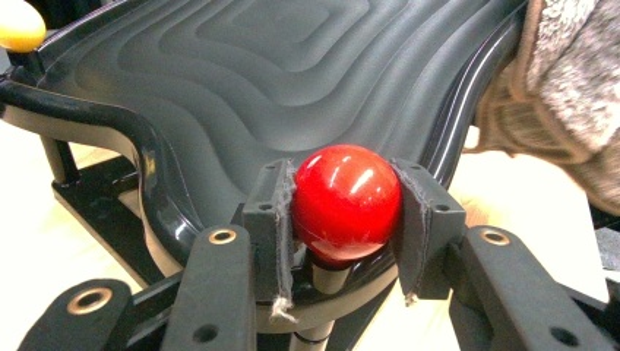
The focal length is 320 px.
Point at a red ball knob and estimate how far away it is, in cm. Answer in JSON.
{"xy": [347, 199], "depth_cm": 8.2}
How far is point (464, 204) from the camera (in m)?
0.342
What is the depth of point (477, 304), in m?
0.065
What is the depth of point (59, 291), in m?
0.199
